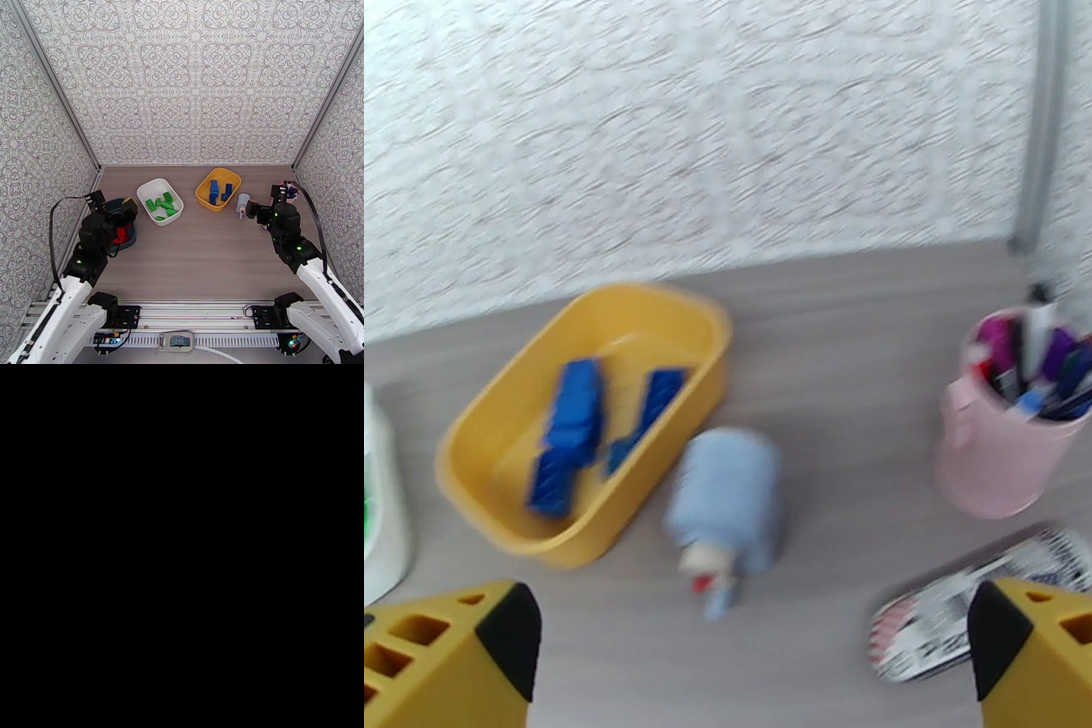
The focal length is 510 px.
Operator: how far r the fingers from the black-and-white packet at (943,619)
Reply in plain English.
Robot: Straight-line range from the fingertips to the black-and-white packet at (943,619): 21.0 cm.
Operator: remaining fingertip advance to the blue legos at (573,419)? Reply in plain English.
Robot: Counting only the direction the gripper points, the blue legos at (573,419) is ahead of the jaw tips by 25.6 cm.
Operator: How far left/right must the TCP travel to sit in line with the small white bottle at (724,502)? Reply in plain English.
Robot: Centering the tool tip on the small white bottle at (724,502) calls for a sideways translation of 2.3 cm to the left.
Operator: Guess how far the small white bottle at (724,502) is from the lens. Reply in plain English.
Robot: Measured from the camera, the small white bottle at (724,502) is 26.3 cm away.
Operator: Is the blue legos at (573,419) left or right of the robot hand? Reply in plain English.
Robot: The blue legos at (573,419) lies to the gripper's left.
